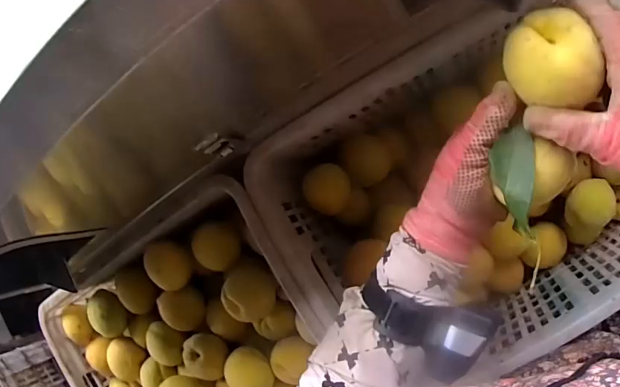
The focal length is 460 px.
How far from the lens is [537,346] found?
17.29 inches

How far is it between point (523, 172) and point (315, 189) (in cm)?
35.8

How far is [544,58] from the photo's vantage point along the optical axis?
9.81 inches

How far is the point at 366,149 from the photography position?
656 millimetres

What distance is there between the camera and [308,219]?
0.612 metres

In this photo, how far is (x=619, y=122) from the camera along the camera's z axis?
0.779ft

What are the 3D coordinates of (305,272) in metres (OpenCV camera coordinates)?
(-0.008, 0.090, 0.525)

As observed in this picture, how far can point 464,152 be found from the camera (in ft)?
0.997

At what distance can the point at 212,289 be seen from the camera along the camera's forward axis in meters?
0.682

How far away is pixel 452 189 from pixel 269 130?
0.244 meters

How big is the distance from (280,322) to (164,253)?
0.608 ft

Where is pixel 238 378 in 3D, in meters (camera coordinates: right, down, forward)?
(-0.115, 0.256, 0.604)

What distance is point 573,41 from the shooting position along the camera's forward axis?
239 mm

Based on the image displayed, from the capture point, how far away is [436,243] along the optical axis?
33.1 centimetres

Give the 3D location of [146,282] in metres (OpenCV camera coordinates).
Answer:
(-0.266, 0.143, 0.686)

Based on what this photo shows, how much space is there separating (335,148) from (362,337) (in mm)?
348
